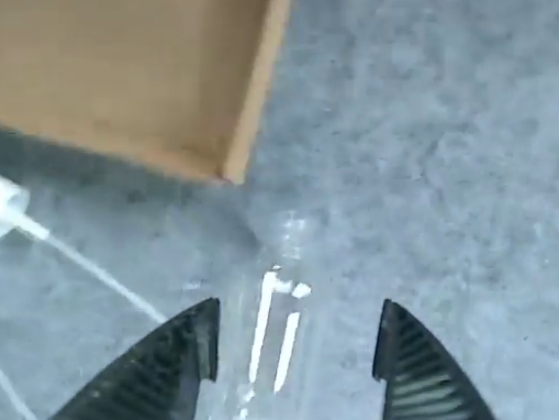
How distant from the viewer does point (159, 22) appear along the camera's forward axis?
7.62 inches

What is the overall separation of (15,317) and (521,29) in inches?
9.65

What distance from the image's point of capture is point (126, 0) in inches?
7.54

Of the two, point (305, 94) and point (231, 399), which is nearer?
point (305, 94)

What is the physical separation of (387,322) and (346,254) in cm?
10.3

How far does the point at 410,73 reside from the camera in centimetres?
20.1

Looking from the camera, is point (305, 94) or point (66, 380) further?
point (66, 380)

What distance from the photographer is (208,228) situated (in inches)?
8.41

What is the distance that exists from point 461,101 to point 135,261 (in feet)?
0.500

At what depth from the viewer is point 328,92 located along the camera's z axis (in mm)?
202

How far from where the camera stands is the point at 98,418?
3.13 inches

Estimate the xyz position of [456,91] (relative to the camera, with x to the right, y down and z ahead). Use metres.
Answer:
(0.071, -0.047, 0.203)

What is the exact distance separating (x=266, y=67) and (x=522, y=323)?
163 mm

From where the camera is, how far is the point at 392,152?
0.208 meters

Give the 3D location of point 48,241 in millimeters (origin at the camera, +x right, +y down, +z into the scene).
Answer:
(-101, 14, 213)

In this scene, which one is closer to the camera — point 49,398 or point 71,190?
point 71,190

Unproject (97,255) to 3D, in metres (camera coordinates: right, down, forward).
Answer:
(-0.080, 0.020, 0.215)

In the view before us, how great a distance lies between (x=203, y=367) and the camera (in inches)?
4.34

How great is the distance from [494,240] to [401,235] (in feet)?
0.131

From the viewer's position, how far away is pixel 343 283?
22.0cm

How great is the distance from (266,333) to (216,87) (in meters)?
0.110
